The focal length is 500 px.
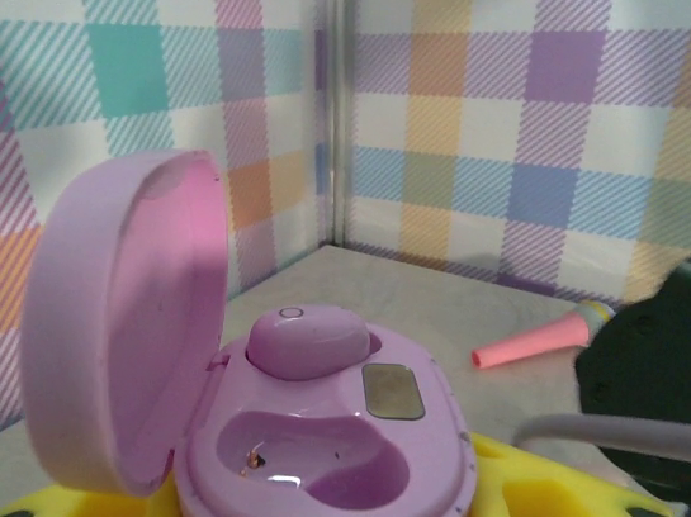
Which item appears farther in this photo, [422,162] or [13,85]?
[422,162]

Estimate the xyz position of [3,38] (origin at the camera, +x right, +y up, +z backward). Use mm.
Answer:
(-286, 184, -403)

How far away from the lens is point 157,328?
8.0 centimetres

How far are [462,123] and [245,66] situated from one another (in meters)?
0.33

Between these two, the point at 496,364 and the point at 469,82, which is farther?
the point at 469,82

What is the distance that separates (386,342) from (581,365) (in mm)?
120

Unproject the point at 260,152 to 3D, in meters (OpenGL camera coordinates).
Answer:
(-0.124, 0.154, -0.722)

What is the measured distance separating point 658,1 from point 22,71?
692mm

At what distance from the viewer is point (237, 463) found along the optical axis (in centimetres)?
6.4

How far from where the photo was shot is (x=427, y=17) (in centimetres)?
74.2

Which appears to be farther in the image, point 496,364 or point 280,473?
point 496,364

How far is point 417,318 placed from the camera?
641 millimetres

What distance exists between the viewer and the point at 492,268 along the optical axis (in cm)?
81.8

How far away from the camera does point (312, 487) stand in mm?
63

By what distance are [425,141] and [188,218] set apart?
2.481 feet

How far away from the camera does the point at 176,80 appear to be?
0.57 metres

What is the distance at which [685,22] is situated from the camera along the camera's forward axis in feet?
1.98
